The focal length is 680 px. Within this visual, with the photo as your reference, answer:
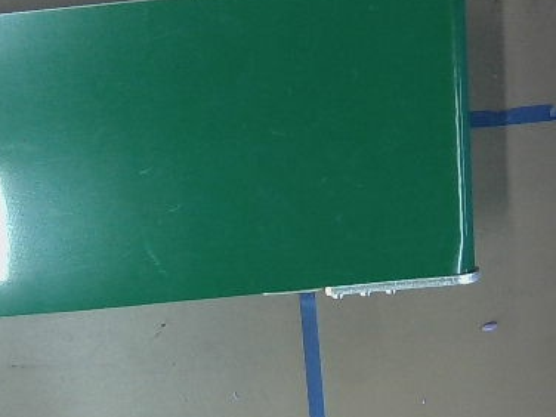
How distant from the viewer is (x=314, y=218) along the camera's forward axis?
1.134 feet

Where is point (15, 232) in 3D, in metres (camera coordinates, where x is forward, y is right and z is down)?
(0.352, -0.133, 0.013)

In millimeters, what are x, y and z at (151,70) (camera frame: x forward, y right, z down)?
(338, -61, -67)

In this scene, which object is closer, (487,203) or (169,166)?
(169,166)

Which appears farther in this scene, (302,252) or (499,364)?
(499,364)

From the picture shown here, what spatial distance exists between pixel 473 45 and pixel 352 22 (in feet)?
0.330

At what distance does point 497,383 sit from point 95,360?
0.847 feet

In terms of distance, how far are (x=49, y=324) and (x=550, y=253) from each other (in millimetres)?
315

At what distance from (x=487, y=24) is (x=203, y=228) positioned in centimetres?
20.0

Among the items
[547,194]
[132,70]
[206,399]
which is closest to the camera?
[132,70]

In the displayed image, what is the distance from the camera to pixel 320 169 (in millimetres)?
342

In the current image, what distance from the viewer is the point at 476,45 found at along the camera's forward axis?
0.395 meters

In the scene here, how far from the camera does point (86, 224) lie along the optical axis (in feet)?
1.150

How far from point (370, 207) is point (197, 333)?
152mm

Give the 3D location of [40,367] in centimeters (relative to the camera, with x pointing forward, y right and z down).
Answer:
(43.6, -15.1, 10.1)

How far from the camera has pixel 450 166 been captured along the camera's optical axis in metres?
0.340

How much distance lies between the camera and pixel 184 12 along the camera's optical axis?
33.3 centimetres

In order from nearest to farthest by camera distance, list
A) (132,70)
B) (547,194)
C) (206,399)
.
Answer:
(132,70)
(547,194)
(206,399)

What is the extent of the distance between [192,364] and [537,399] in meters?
0.224

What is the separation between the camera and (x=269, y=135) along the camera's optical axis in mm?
341

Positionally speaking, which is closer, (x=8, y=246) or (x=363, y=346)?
(x=8, y=246)

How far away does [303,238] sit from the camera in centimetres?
34.7

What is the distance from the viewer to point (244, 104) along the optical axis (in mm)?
339
